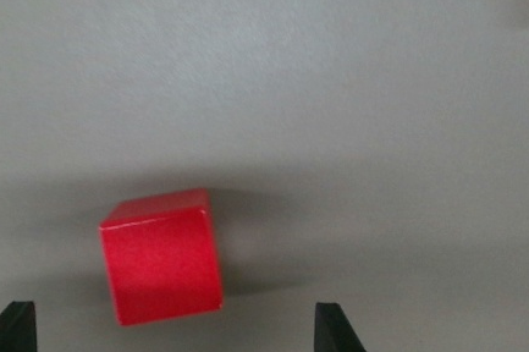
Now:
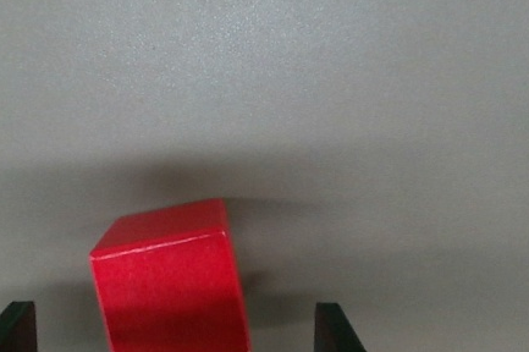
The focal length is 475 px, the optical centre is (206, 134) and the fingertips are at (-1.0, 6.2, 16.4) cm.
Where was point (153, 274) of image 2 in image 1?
[148, 242]
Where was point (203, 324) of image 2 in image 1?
[186, 281]
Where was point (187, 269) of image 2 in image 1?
[174, 238]
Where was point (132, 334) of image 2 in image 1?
[131, 289]
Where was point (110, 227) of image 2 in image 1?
[115, 207]
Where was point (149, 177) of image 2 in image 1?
[148, 172]
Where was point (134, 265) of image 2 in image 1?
[133, 235]
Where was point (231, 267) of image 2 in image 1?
[209, 236]
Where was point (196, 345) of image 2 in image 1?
[180, 298]
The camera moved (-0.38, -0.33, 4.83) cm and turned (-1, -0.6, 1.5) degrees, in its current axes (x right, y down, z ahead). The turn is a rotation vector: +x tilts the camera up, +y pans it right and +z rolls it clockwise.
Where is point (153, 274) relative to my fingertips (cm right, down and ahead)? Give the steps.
Same point in image 1: (148, 242)
Lens distortion: small
Without the rotation = (148, 242) rotated by (1, 0.6, -1.5) degrees = (156, 235)
Shift in y = 235 − 274 = -39 px
Pixels from centre = 235 − 134 = 101 px
Depth = (focal length × move down − pixels from centre × move ahead) ÷ shift = (475 × (-0.33) − 101 × 4.83) ÷ (-39) = (-156.75 − 487.83) ÷ (-39) = -644.58 ÷ (-39) = 16.5 cm
Right of the camera = (x − centre x) × depth ÷ focal length = (153 − 206) × 16.5 ÷ 475 = -1.8 cm
Down from the camera = (y − centre y) × depth ÷ focal length = (274 − 134) × 16.5 ÷ 475 = 4.9 cm
Offset = (right, down, depth) − fingertips = (-1.8, 4.9, 16.5) − (-1.0, 6.2, 16.4) = (-0.8, -1.3, 0.1) cm
Between the fingers? maybe
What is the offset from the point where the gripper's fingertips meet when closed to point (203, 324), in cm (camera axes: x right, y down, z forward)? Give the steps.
Same point in image 1: (186, 281)
Lens distortion: small
Without the rotation = (186, 281) rotated by (1, 0.6, -1.5) degrees = (195, 272)
Shift in y = 272 − 324 = -52 px
Pixels from centre = 272 − 134 = 138 px
Depth = (focal length × move down − pixels from centre × move ahead) ÷ shift = (475 × (-0.33) − 138 × 4.83) ÷ (-52) = (-156.75 − 666.54) ÷ (-52) = -823.29 ÷ (-52) = 15.8 cm
Right of the camera = (x − centre x) × depth ÷ focal length = (203 − 206) × 15.8 ÷ 475 = -0.1 cm
Down from the camera = (y − centre y) × depth ÷ focal length = (324 − 134) × 15.8 ÷ 475 = 6.3 cm
Offset = (right, down, depth) − fingertips = (-0.1, 6.3, 15.8) − (-1.0, 6.2, 16.4) = (0.9, 0.1, -0.6) cm
Between the fingers? yes
